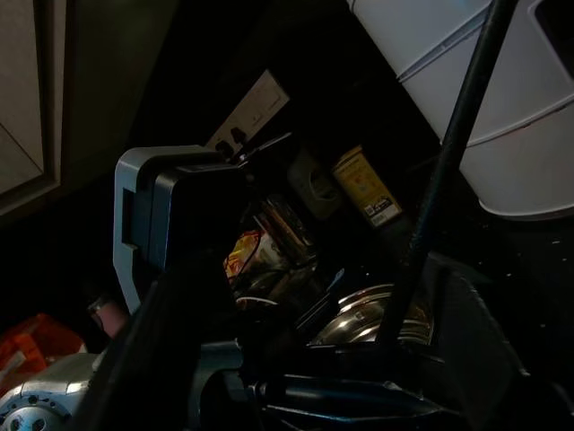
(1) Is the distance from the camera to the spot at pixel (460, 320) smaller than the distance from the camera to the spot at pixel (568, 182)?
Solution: yep
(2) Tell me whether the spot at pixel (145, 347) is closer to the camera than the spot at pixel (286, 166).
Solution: yep
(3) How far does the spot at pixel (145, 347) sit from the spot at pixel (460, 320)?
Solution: approx. 2.7 in
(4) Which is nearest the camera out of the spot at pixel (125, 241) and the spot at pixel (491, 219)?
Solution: the spot at pixel (125, 241)
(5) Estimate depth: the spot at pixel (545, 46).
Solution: approx. 11.9 in
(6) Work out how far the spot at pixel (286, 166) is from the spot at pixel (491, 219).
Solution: approx. 13.4 in
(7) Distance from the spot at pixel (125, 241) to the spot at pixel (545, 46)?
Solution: approx. 14.1 in
